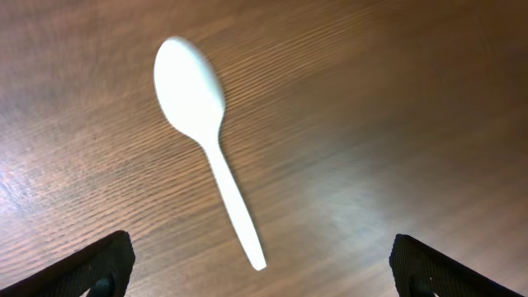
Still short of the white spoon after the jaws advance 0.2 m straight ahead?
No
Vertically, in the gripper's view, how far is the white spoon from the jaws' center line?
Up by 0.038 m
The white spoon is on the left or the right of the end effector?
Left
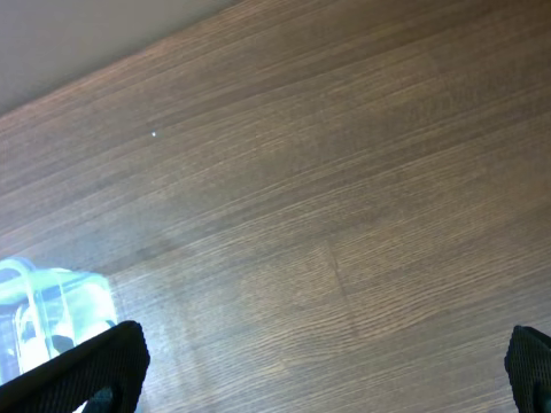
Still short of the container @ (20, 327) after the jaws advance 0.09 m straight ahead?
Yes
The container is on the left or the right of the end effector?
Left
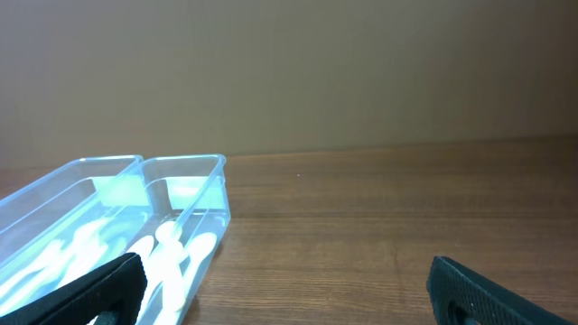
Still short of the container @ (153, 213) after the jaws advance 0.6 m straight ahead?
No
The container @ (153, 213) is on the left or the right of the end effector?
Left
